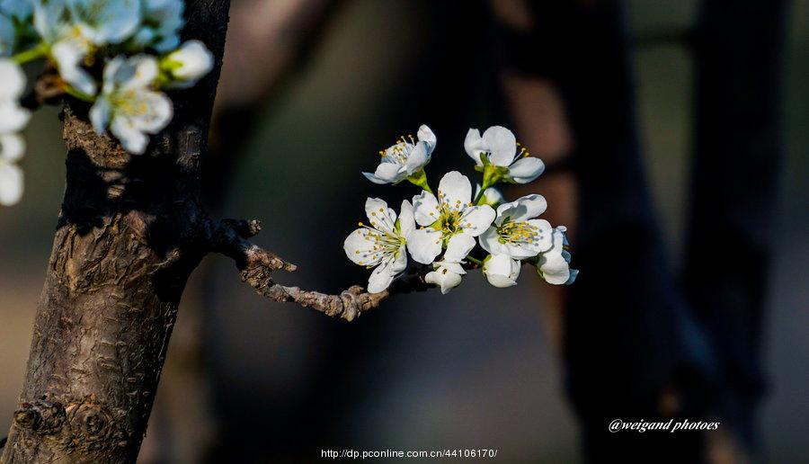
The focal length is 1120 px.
Query: How much jaw opening does the blossom cluster at (460,217) require (millimetres)? Roughly is fine. Return JSON.
Result: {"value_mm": 51}
Query: depth of the white blossom at (131,102)
Measure in millimetres. Roughly is fine. Return JSON.
Result: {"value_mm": 236}
Query: Not the length, the width: how wide is the white blossom at (131,102) (millimetres)? Roughly is fine. Return JSON.
Result: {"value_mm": 20}
